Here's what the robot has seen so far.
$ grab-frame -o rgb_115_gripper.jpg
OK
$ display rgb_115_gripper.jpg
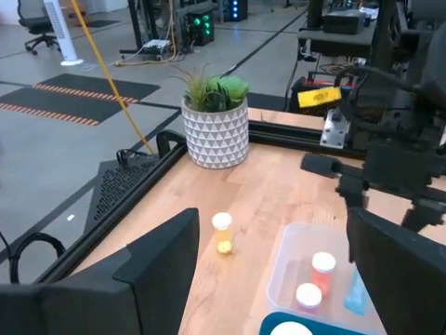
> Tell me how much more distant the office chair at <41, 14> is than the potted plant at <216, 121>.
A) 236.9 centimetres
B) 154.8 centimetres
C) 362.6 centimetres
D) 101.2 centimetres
C)
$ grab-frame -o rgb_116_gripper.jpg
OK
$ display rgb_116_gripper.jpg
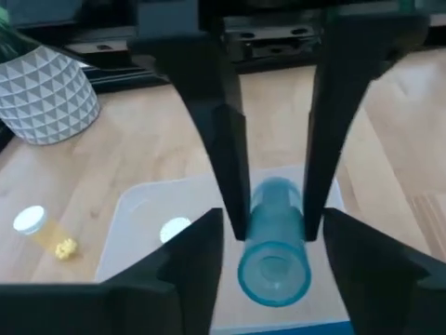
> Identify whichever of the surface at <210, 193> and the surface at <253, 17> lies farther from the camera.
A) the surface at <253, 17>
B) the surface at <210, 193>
B)
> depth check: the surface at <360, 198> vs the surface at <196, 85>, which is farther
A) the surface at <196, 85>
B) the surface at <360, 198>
B)
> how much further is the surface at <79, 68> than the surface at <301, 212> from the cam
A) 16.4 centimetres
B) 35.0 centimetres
B)
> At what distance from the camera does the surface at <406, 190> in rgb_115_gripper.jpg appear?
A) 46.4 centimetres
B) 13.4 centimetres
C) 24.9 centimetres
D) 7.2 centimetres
C)
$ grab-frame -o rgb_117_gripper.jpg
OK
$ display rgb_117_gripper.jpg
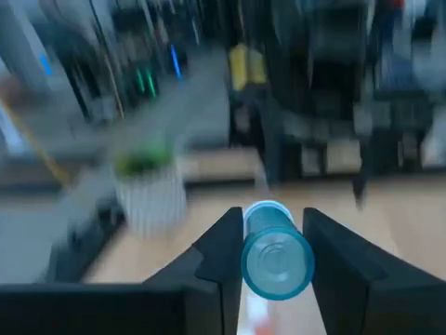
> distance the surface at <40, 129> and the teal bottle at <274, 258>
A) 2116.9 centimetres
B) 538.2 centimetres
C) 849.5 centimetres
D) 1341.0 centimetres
B)
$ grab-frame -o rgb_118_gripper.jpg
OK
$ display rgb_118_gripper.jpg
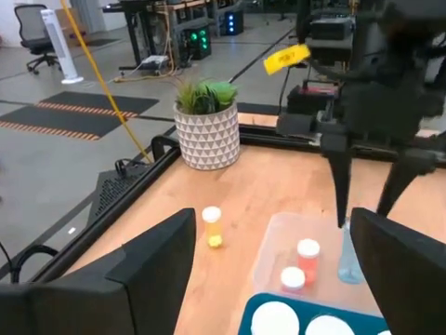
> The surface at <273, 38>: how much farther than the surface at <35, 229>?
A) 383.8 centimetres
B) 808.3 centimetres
A)
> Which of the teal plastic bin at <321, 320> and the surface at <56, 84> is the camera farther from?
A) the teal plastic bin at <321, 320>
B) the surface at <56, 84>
B)
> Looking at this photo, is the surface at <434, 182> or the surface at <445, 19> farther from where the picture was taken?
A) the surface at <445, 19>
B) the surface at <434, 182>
B)
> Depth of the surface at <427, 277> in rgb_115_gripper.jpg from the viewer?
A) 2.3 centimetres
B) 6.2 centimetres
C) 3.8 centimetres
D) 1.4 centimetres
B)
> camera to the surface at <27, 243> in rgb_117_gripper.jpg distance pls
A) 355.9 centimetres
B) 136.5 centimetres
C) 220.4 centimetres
C)
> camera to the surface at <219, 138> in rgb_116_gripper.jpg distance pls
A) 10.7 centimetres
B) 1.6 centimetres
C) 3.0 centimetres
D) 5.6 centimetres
A)
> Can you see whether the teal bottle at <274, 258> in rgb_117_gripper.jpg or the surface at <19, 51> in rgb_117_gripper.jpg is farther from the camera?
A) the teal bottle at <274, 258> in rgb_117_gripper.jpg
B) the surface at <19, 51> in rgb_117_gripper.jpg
B)
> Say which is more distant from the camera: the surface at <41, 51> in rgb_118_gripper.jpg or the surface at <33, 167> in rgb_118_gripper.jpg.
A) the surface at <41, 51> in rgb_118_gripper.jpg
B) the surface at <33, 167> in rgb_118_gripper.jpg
A)
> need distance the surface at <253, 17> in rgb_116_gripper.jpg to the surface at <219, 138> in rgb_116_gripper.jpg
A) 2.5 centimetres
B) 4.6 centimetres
B)
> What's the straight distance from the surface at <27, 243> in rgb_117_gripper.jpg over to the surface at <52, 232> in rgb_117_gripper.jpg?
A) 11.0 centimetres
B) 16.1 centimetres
B)
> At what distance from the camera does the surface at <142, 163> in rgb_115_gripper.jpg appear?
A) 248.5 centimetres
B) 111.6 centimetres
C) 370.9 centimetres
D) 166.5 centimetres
B)
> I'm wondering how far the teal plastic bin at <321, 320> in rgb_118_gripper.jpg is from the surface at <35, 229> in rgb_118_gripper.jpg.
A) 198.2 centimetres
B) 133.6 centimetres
A)
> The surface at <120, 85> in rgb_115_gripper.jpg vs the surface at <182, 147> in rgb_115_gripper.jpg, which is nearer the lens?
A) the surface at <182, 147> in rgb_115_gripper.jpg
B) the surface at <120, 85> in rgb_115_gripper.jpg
A)
